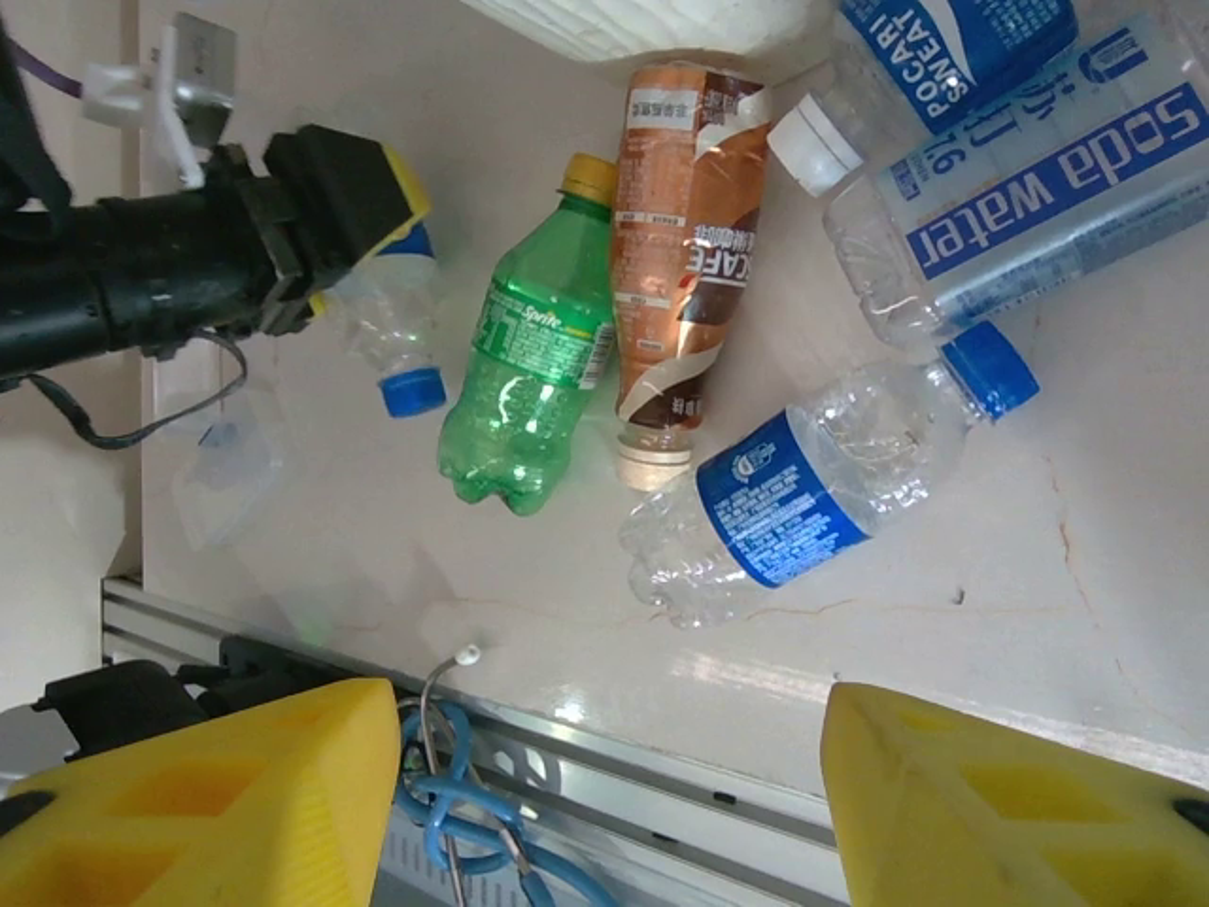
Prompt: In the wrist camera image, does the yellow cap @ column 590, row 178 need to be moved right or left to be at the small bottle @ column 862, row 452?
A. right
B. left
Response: A. right

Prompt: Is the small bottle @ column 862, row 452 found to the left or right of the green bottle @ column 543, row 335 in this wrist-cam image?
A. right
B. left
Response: A. right

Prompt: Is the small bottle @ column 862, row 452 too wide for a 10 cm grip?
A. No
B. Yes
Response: A. No

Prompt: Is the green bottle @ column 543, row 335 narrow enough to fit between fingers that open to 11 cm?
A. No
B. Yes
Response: B. Yes

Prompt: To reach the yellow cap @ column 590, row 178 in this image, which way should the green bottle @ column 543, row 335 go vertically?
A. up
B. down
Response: A. up

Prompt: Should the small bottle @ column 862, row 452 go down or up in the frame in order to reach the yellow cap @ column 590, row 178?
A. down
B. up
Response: B. up

